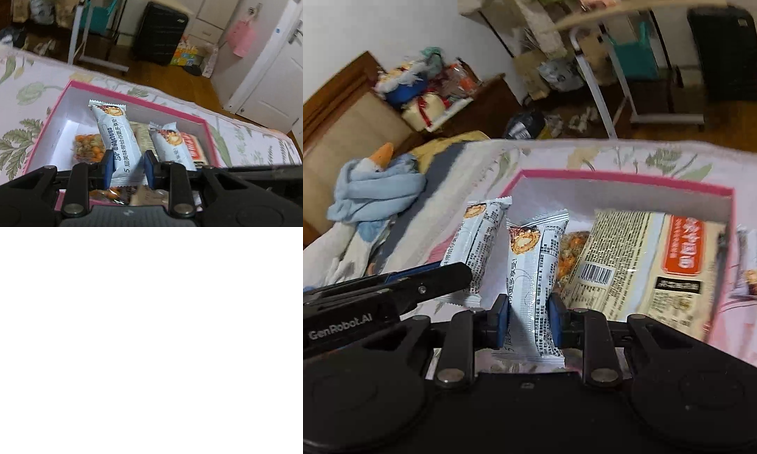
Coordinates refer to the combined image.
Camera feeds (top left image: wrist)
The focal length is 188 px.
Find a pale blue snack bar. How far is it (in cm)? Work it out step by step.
Location: (118, 139)
Edge pixels: (104, 145), (135, 137)
Size in the image = sqrt((135 - 104)^2 + (145 - 137)^2) = 32 px
Physical size: about 2.9 cm
Distance from the camera = focal length * physical size / size in the image = 188 * 2.9 / 32 = 17.0 cm
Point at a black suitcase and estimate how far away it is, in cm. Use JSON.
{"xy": [160, 31], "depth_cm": 144.1}
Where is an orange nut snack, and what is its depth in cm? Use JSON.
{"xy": [88, 147], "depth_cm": 32.1}
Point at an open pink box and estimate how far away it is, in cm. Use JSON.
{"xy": [125, 96], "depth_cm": 34.7}
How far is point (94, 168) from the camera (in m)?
0.109
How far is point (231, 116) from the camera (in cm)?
143.8
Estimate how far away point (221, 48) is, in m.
1.646
